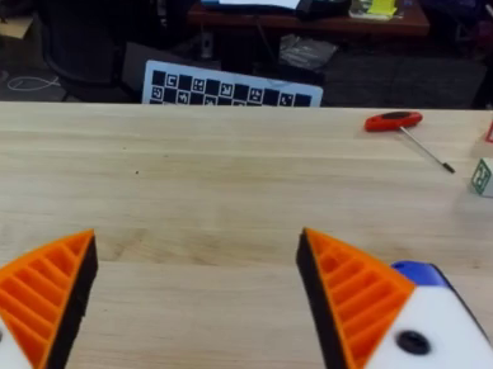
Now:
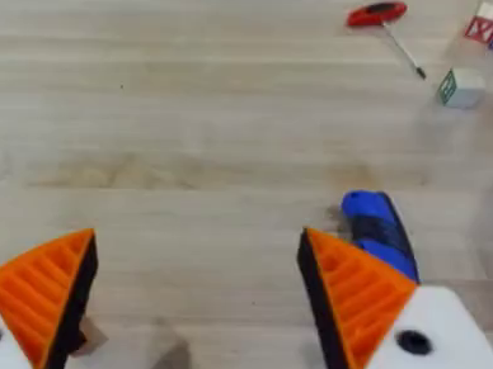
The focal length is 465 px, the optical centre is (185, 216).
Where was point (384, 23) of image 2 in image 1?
[402, 128]
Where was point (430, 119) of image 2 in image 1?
[468, 208]
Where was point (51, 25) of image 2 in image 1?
[73, 125]
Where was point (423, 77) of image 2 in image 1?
[452, 172]
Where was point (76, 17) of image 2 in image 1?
[98, 119]
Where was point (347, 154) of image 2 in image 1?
[382, 236]
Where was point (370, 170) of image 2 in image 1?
[411, 252]
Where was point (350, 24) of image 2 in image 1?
[367, 129]
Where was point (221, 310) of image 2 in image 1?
out of view
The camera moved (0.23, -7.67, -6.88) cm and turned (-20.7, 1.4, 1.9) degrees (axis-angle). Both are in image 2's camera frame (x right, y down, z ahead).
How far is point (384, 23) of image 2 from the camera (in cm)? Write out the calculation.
Match in image 1: (402, 128)
Lens distortion: small
Without the rotation = (402, 128) rotated by (20.7, -1.4, -1.9) degrees = (414, -74)
Shift in y = -74 − 23 = -97 px
Pixels from centre = -74 − 216 = -290 px
Depth = (focal length × move down − pixels from centre × move ahead) / shift = (465 × (-7.67) − (-290) × (-6.88)) / (-97) = (-3566.55 − 1995.2) / (-97) = -5561.75 / (-97) = 57.3 cm
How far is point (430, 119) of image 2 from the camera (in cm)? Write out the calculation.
Match in image 1: (468, 208)
Lens distortion: small
Without the rotation = (468, 208) rotated by (20.7, -1.4, -1.9) degrees = (471, 22)
Shift in y = 22 − 119 = -97 px
Pixels from centre = 22 − 216 = -194 px
Depth = (focal length × move down − pixels from centre × move ahead) / shift = (465 × (-7.67) − (-194) × (-6.88)) / (-97) = (-3566.55 − 1334.72) / (-97) = -4901.27 / (-97) = 50.5 cm
